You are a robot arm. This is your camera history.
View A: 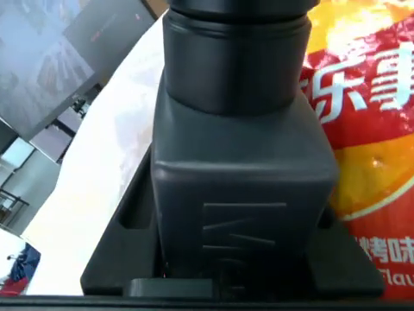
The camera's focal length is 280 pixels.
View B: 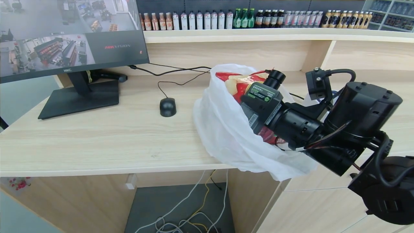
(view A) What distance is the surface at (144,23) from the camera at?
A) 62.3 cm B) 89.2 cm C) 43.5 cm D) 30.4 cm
C)
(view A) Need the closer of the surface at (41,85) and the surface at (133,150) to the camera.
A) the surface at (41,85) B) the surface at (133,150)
B)
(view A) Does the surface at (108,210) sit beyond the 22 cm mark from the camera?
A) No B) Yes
A)
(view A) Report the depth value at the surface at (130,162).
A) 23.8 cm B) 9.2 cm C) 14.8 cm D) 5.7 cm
C)
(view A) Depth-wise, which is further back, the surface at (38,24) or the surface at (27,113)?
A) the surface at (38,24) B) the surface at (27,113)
B)
